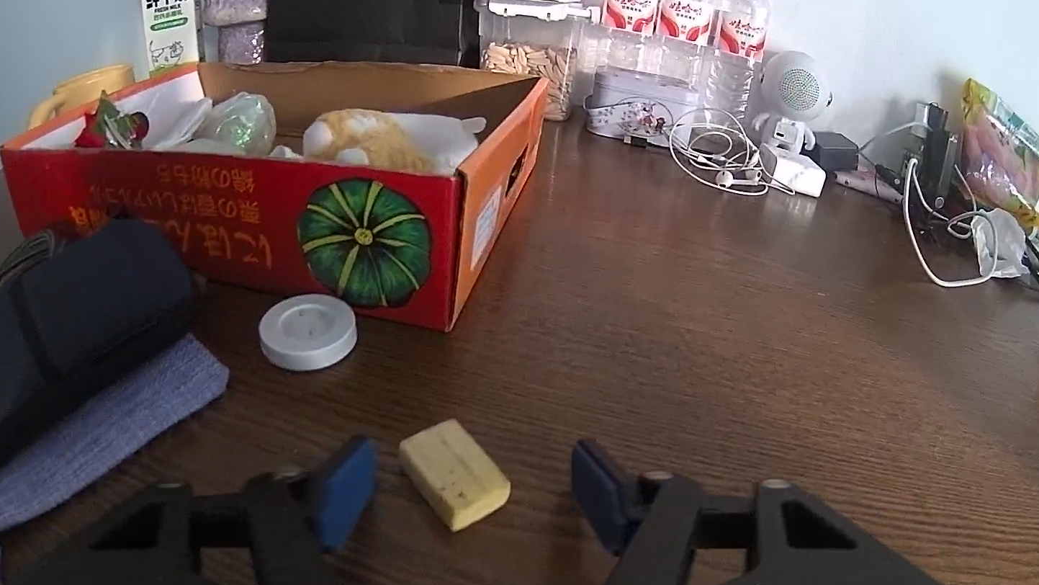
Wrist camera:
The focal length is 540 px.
How wide does the hand have to open to take the yellow block? Answer in centimetres.
2.4 centimeters
Tell me how far into the scene the white cap at (x=310, y=331) sits, measured from the camera.
Options: 12.2 centimeters | 21.0 centimeters | 7.1 centimeters | 36.3 centimeters
21.0 centimeters
between the yellow block and the cardboard box at (x=230, y=215) which is further from camera
Options: the yellow block | the cardboard box
the cardboard box
